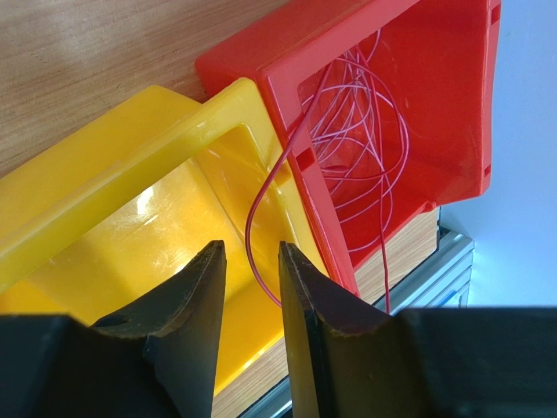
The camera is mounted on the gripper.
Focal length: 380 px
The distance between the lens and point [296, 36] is 12.3 centimeters.
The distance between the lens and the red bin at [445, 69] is 19.4 centimeters.
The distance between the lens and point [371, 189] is 27.7 centimeters.
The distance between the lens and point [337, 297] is 8.9 centimeters.
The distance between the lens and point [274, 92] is 11.4 centimeters.
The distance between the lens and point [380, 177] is 28.0 centimeters.
